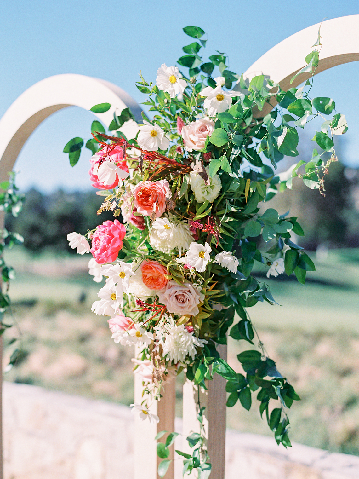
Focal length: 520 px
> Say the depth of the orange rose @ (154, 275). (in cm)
That's 99.6 centimetres.
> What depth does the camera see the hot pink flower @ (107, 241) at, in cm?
Looks like 98.8 centimetres.
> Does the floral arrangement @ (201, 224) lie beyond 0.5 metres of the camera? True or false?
true
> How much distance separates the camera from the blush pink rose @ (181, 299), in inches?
About 39.0 inches from the camera.
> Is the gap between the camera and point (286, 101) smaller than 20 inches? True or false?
false
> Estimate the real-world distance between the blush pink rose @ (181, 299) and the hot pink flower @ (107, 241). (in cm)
It comes to 17.9 centimetres.
